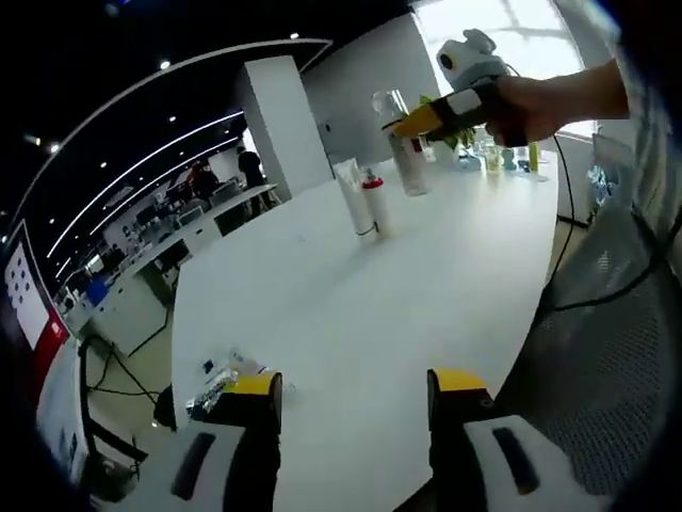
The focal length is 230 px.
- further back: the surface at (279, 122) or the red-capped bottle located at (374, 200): the surface at (279, 122)
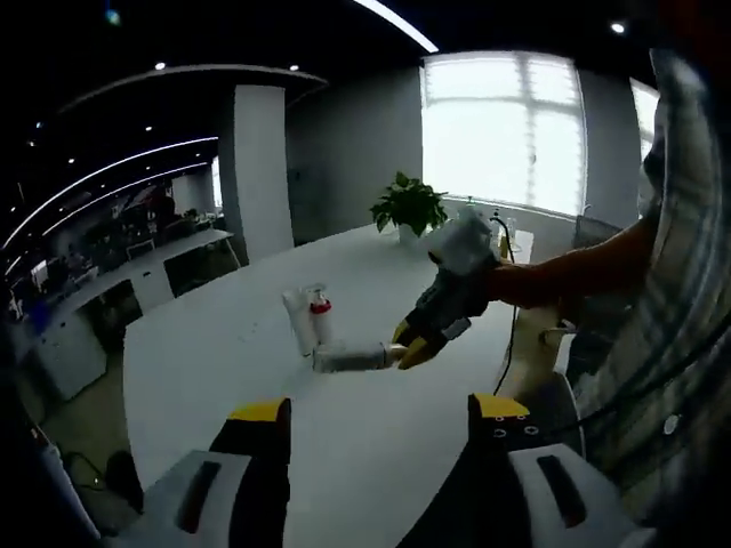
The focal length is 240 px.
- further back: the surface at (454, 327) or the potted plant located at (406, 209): the potted plant located at (406, 209)
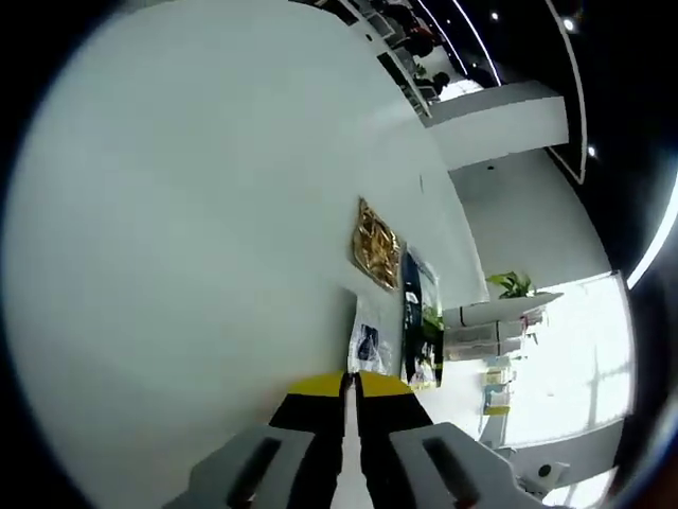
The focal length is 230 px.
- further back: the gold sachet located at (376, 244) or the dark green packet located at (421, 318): the dark green packet
